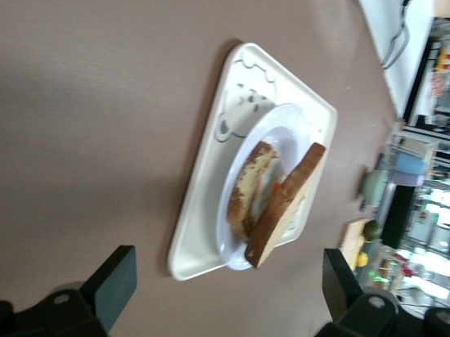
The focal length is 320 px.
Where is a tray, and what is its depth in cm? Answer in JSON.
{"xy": [256, 83], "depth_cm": 38.0}
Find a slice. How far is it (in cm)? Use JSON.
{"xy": [276, 218], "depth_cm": 30.9}
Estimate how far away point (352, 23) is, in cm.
60.2
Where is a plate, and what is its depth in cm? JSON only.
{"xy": [283, 128], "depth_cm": 41.7}
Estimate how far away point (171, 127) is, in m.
0.29
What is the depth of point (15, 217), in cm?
19.6
